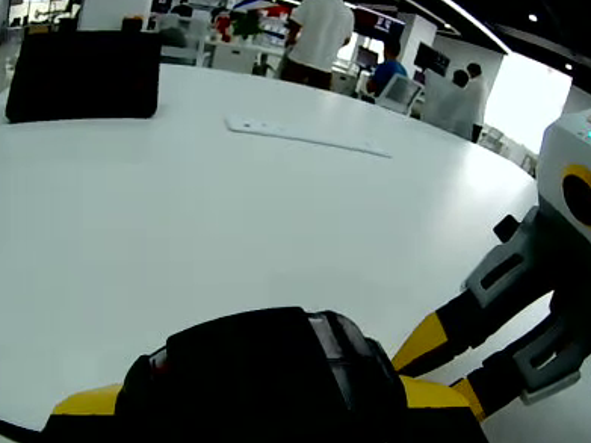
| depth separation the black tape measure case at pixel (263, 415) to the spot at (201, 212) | 0.180 m |
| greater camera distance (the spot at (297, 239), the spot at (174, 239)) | the spot at (297, 239) |
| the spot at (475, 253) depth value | 0.320 m |
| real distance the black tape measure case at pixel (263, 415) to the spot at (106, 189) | 0.234 m |
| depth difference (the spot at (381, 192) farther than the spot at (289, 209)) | 0.089 m |
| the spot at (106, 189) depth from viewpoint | 0.228 m |
